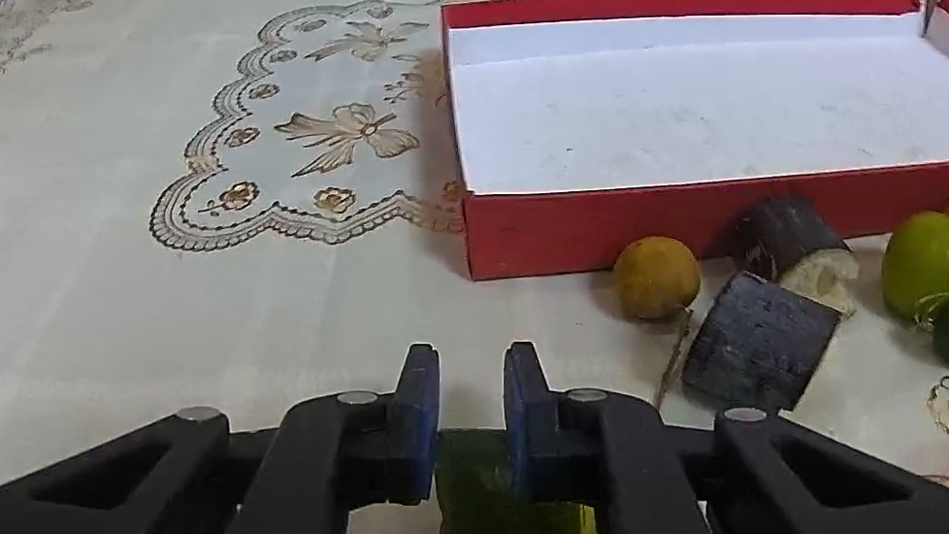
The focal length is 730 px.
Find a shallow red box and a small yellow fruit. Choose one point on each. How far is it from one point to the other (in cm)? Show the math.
Shallow red box: pixel (614, 118), depth ≈ 32.8 cm
Small yellow fruit: pixel (658, 277), depth ≈ 21.3 cm
Offset across the image ≈ 5.9 cm
Depth offset = 32.8 - 21.3 = 11.5 cm
Distance = √(offset across the image² + depth offset²) = √(5.9² + 11.5²) = 12.9 cm
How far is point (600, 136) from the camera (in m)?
0.32
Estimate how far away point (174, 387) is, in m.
0.21
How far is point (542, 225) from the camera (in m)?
0.23
